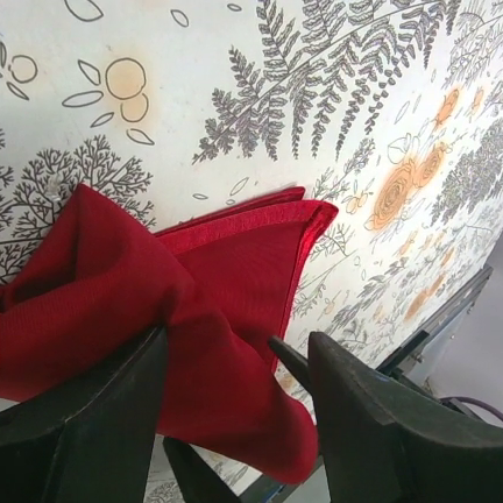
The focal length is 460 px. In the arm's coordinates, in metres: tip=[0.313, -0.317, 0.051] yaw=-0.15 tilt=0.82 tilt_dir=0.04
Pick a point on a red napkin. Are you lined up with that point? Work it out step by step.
Red napkin: pixel (215, 278)
Going straight down, the gripper lands at: (207, 319)
Gap right in the picture ≈ 0.019 m
Gap up in the picture ≈ -0.003 m
Picture right, in the arm's axes = (cos(yaw), sin(yaw)) = (cos(-0.15), sin(-0.15)) = (0.989, -0.149)
Picture up, in the arm's axes = (-sin(yaw), cos(yaw)) = (0.149, 0.989)
Move = gap right × picture right + gap up × picture up = 0.019 × (0.989, -0.149) + (-0.003) × (0.149, 0.989) = (0.018, -0.006) m
Goal = tip + move = (0.313, -0.317) + (0.018, -0.006) = (0.331, -0.323) m
Distance to move = √(0.018² + (-0.006)²) = 0.019 m
Lined up (within 0.02 m)? 0.019 < 0.02, so yes
